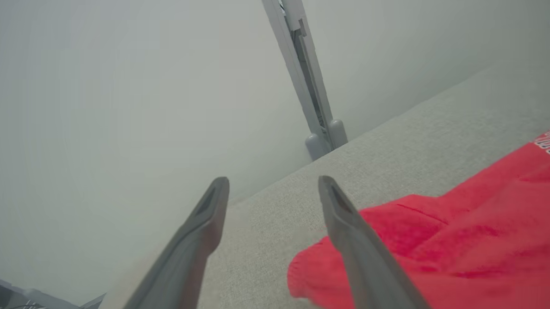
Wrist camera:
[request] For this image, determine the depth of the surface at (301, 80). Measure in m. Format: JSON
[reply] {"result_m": 0.525}
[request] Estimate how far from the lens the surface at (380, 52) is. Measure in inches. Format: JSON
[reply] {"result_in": 21.0}
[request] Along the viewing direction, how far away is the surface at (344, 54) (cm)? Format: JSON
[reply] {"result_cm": 52.2}
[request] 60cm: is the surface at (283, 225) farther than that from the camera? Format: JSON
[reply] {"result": false}
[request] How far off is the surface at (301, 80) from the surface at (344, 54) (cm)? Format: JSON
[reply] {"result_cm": 11.3}
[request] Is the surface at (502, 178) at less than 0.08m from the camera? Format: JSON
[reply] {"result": false}
